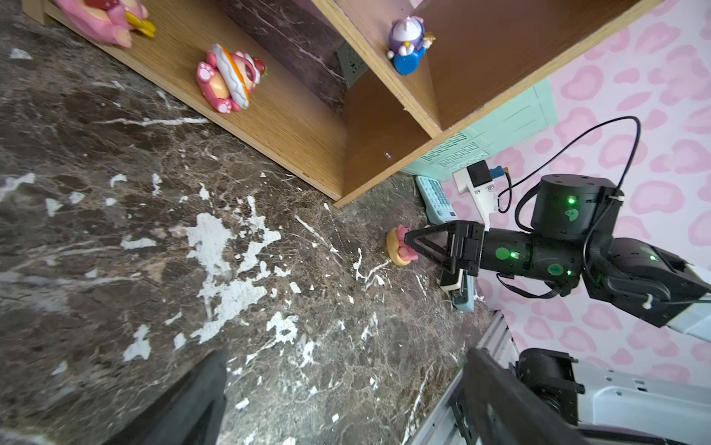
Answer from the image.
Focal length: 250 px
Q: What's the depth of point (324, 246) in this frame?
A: Around 32.5 centimeters.
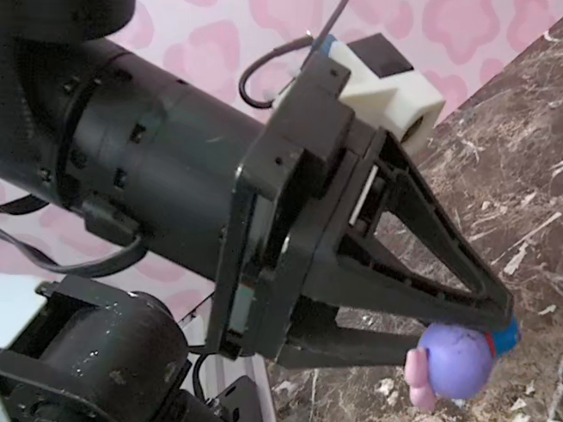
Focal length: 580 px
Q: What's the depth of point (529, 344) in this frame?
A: Around 29.1 centimeters.
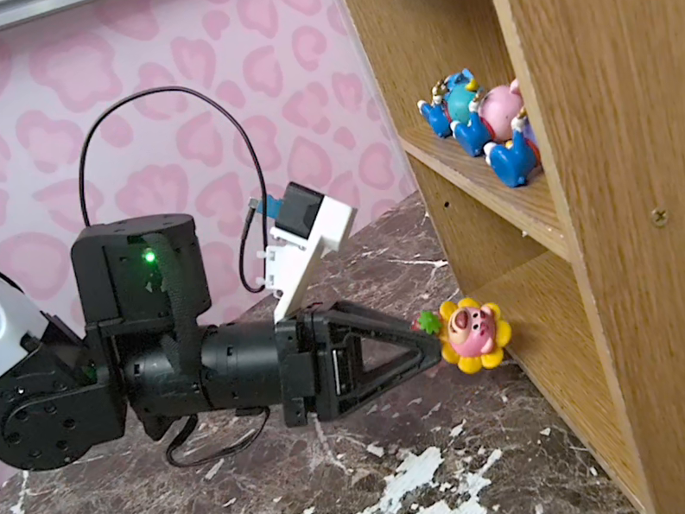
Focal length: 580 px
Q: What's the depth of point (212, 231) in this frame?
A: Around 87.0 centimeters.
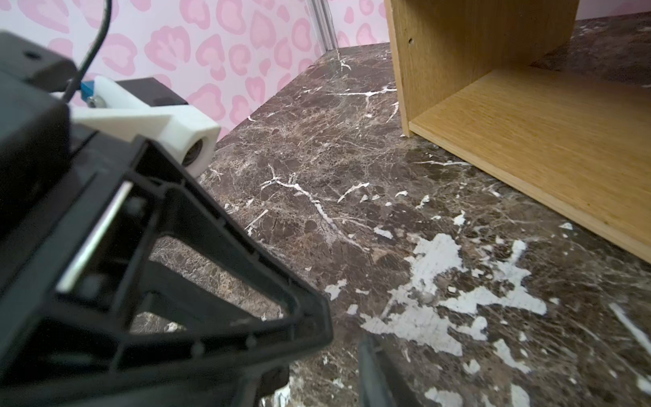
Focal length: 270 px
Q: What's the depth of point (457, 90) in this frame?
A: Around 34.7 centimeters.
